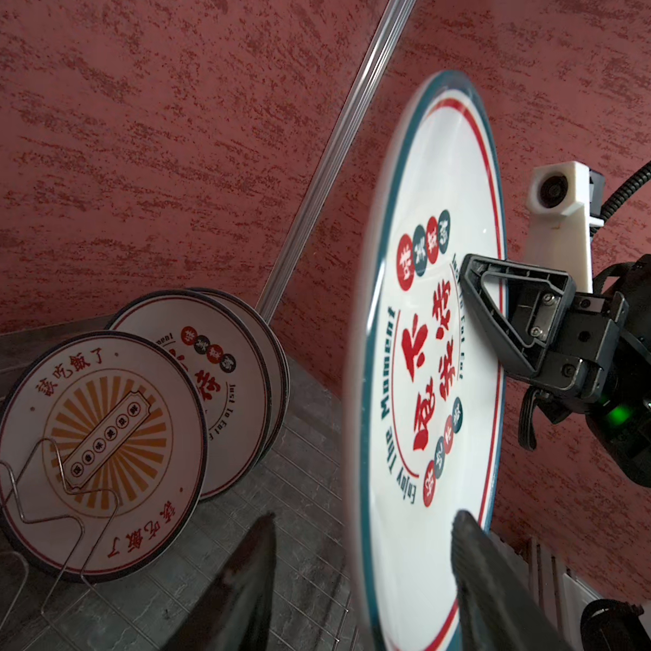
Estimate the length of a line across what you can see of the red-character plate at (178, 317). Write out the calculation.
Actual span ≈ 18.2 cm
Edge pixels: (158, 292), (253, 462)
Span in pixels = √((253 − 158)² + (462 − 292)²) = 195 px
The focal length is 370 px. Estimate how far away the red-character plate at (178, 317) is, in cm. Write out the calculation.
Depth = focal length × actual span ÷ span in pixels = 370 × 18.2 ÷ 195 = 34.5 cm
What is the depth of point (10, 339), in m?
0.464
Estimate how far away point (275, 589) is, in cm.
37.5
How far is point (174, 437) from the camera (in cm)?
29.5
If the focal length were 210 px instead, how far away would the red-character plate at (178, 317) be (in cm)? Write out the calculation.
Depth = focal length × actual span ÷ span in pixels = 210 × 18.2 ÷ 195 = 19.6 cm
